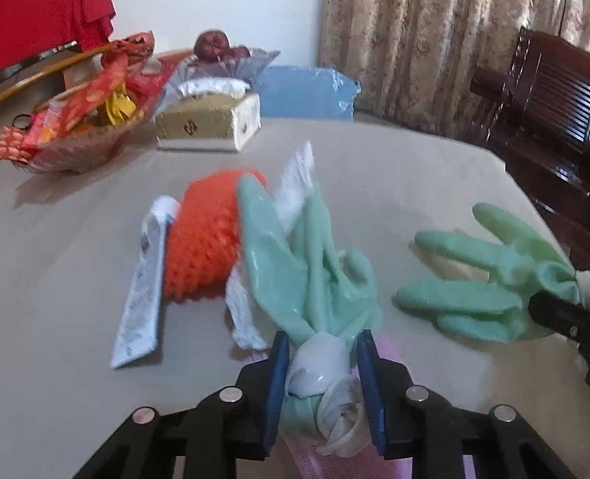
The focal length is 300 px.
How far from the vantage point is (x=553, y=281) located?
0.397 ft

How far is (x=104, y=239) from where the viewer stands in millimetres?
226

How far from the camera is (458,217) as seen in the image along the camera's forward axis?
249mm

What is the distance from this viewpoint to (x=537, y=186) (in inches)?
32.53

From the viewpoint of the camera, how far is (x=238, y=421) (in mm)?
67

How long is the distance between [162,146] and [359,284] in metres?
0.33

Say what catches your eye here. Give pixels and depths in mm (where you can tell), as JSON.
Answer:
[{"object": "tissue box", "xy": [208, 125], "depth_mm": 321}, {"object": "white tissue", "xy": [296, 176], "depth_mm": 164}, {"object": "snack basket", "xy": [69, 142]}, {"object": "glass fruit bowl", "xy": [232, 63]}, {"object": "grey table", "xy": [35, 320]}, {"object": "white tube", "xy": [143, 296], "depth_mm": 165}]

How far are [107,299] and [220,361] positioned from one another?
0.334ft

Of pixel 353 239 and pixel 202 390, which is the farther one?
pixel 353 239

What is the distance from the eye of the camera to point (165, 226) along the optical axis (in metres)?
0.19

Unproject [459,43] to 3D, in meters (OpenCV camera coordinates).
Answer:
(0.982, -1.268, 1.332)

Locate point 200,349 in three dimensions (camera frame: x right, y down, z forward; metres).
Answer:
(-0.055, 0.061, 0.154)

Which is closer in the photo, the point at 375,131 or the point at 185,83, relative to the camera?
the point at 185,83

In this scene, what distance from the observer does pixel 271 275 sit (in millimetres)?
137

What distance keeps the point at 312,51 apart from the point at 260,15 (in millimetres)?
663

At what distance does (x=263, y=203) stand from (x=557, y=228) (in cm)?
122.8

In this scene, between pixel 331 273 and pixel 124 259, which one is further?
pixel 124 259

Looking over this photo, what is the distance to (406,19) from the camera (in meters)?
1.48
